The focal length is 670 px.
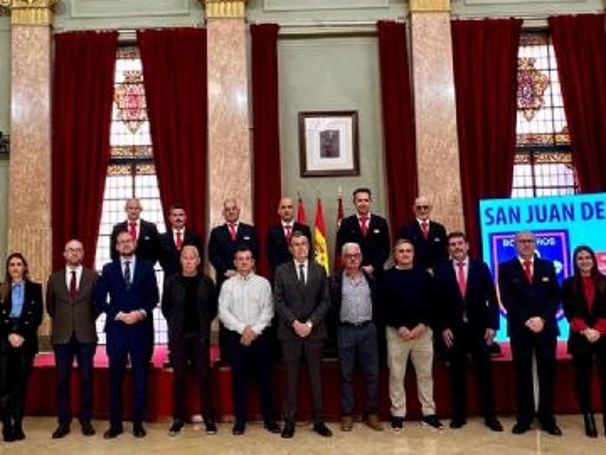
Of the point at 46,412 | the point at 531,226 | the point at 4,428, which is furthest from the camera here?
the point at 531,226

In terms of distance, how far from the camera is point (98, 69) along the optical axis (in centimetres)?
682

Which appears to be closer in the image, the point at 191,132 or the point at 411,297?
the point at 411,297

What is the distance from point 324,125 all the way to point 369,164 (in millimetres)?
622

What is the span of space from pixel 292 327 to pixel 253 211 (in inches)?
96.5

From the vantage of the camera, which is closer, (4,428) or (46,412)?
(4,428)

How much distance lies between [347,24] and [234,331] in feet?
13.0

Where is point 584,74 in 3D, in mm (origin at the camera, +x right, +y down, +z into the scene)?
(2885, -1575, 7157)

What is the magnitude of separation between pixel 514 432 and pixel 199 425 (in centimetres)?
209

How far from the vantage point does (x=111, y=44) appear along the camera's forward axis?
6.85 meters

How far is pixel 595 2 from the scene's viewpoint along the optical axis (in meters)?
7.29

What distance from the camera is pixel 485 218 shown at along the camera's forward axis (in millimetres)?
6290

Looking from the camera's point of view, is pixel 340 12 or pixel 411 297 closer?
pixel 411 297

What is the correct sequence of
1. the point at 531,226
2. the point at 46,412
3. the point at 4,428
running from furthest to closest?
the point at 531,226 > the point at 46,412 > the point at 4,428

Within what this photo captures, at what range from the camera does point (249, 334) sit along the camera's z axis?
441 cm

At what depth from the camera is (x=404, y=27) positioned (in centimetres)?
709

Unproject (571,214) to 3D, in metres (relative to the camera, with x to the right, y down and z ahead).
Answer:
(2.36, -0.11, 6.15)

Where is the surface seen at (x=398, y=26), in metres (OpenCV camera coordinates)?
(0.98, -2.10, 7.06)

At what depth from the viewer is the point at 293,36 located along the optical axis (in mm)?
7066

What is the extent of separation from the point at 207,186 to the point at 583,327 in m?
3.76

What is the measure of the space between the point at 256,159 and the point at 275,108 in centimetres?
56

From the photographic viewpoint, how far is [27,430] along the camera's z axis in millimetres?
4501

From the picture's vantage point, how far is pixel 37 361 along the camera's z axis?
5.32 metres
